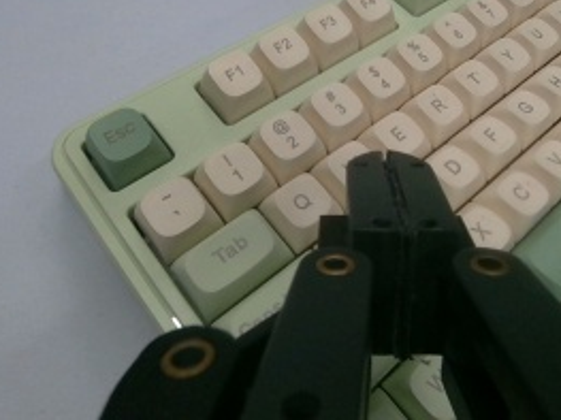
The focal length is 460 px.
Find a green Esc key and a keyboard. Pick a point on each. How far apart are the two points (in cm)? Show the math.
Green Esc key: pixel (126, 148), depth ≈ 12.6 cm
Keyboard: pixel (555, 56), depth ≈ 17.8 cm
Offset in the image plane ≈ 14.7 cm
Depth offset = 17.8 - 12.6 = 5.2 cm
Total distance = sqrt(offset in the image plane^2 + depth offset^2) = sqrt(14.7^2 + 5.2^2) = 15.6 cm
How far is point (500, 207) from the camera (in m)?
0.134
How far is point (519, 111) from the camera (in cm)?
15.3
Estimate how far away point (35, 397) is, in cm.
12.5
